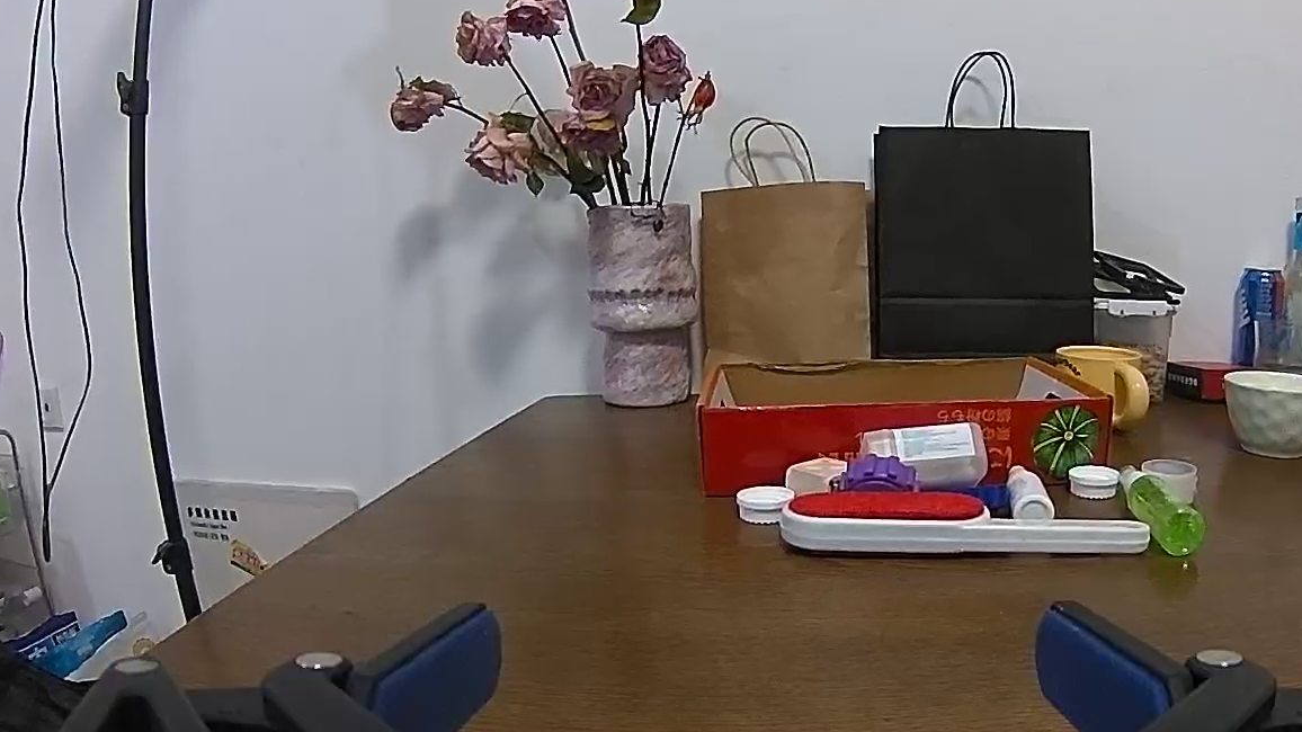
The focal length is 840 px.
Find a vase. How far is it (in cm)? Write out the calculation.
Position in the image: (640, 248)
Edge pixels: (590, 307), (697, 304)
Size in pixels = √((697 − 590)² + (307 − 304)²) = 107 px
Real size ≈ 12.8 cm
Distance = focal length × real size / size in pixels = 840 × 12.8 / 107 = 100.5 cm
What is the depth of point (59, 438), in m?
1.24
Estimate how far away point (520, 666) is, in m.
0.39
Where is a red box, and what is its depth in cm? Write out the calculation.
Position in the image: (765, 416)
Edge pixels: (698, 426), (1111, 426)
Size in pixels = 1111 − 698 = 413 px
Real size ≈ 32.8 cm
Distance = focal length × real size / size in pixels = 840 × 32.8 / 413 = 66.7 cm
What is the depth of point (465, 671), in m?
0.12
